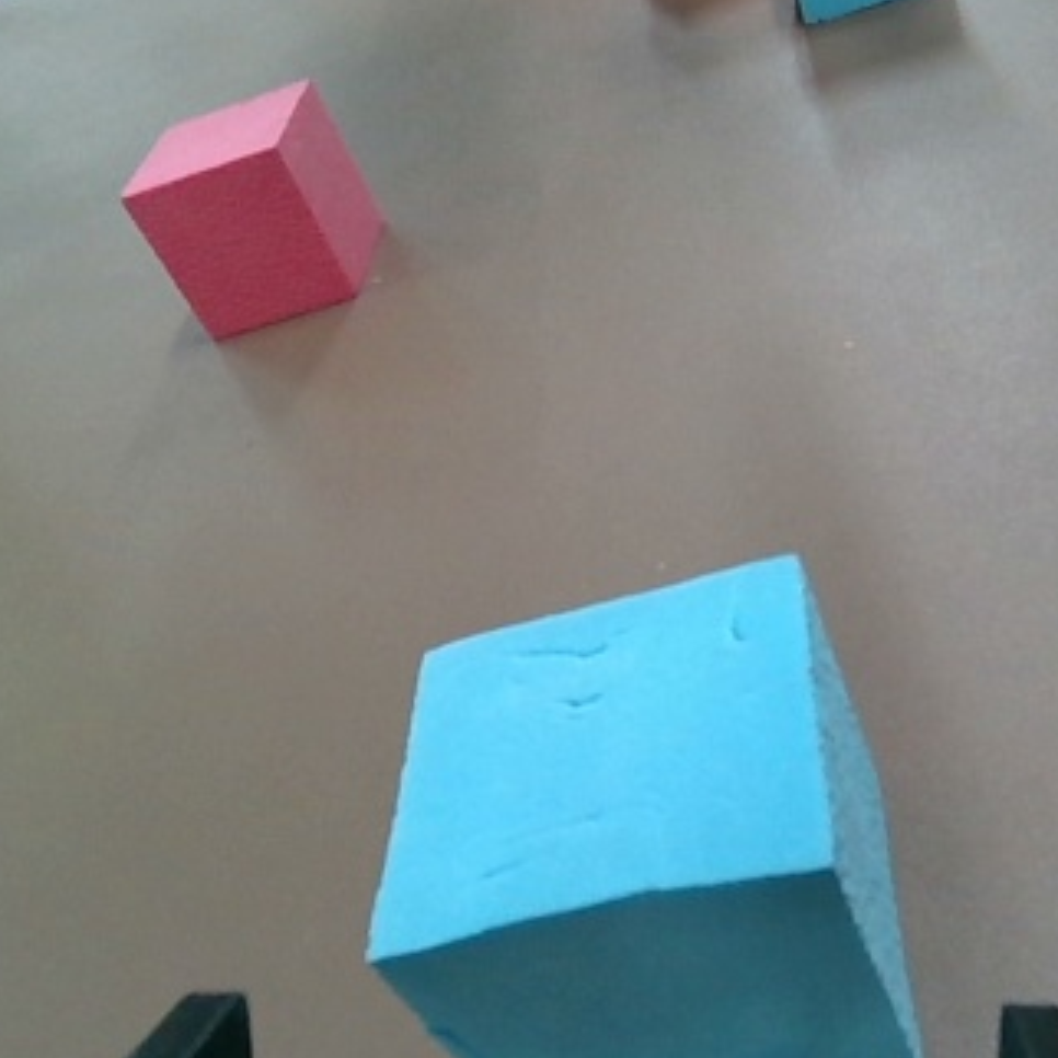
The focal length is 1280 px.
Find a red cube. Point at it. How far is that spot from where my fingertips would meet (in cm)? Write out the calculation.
Where the fingertips would meet: pixel (637, 1030), depth ~ 16.4 cm
Red cube: pixel (248, 198), depth ~ 43.6 cm
Forward = object depth - fingertip depth = 43.6 - 16.4 = 27.2 cm
Right of the fingertips ~ -15.2 cm
Down from the fingertips ~ -18.7 cm
Distance = sqrt(forward**2 + right**2 + down**2) = sqrt(27.2**2 + (-15.2)**2 + (-18.7)**2) = 36.3 cm
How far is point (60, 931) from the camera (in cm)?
27.3
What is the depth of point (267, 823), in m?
0.279
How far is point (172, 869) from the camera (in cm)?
27.7
